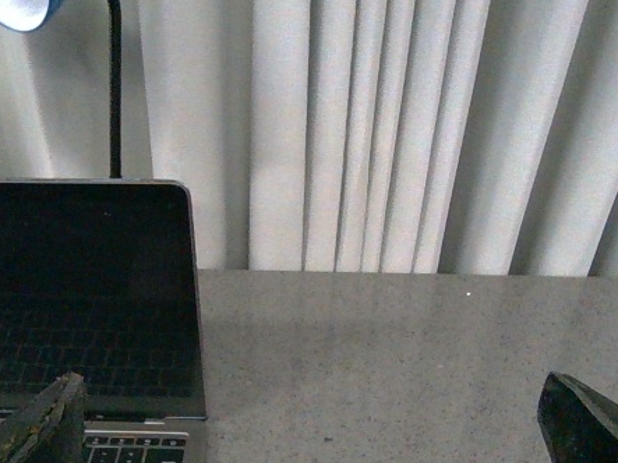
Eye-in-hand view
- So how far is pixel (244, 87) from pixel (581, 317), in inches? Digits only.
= 16.2
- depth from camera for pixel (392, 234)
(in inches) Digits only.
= 24.6
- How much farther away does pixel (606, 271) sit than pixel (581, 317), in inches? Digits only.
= 3.6
